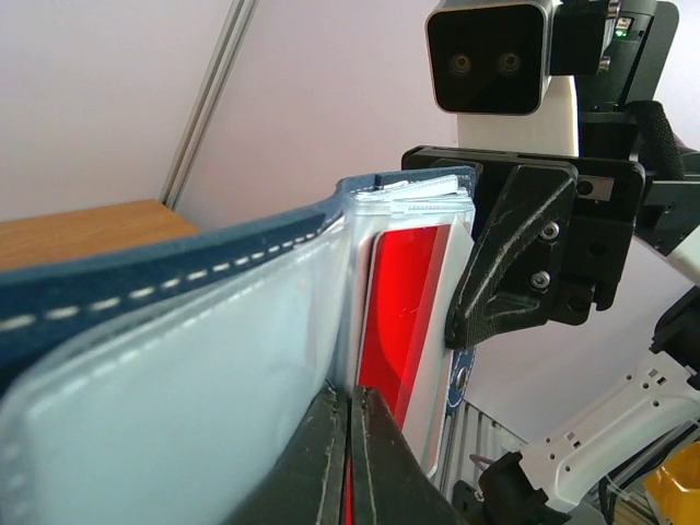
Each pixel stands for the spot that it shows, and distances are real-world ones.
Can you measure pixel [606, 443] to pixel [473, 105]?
41.4 cm
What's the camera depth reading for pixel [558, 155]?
17.6 cm
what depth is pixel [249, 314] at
6.7 cm
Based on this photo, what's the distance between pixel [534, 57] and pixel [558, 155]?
4.4 cm
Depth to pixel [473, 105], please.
17.4 cm
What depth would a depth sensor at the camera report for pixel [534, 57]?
15.0 cm
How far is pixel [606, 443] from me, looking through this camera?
42.9 cm
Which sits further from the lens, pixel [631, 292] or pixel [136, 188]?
Pixel [136, 188]
